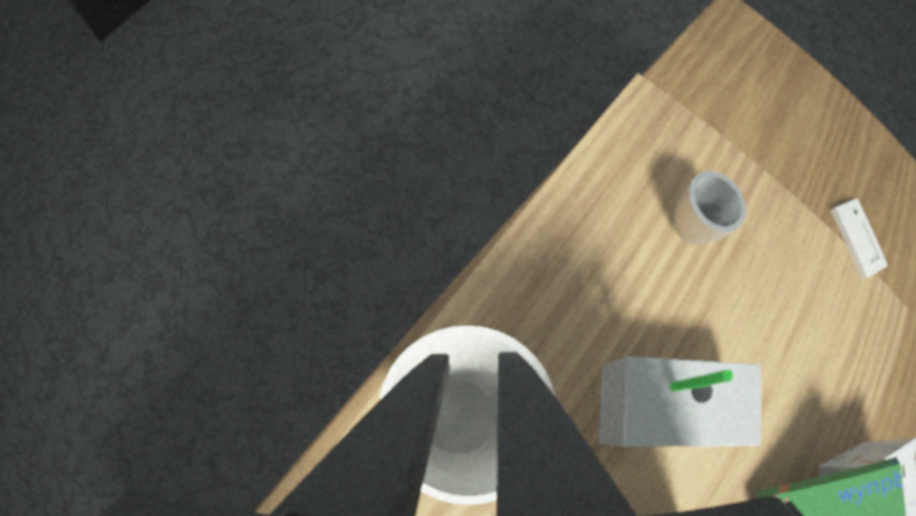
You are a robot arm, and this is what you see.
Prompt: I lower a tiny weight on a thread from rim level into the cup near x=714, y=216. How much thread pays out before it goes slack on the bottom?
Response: 4.0 centimetres

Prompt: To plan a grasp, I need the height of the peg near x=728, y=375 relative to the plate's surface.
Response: 6.0 centimetres

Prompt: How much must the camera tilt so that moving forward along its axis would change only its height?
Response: 19 deg

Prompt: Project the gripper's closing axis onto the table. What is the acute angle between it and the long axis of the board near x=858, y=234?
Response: 71 deg

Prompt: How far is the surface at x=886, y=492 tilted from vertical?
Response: 46 deg

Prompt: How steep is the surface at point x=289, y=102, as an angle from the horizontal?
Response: 0 deg

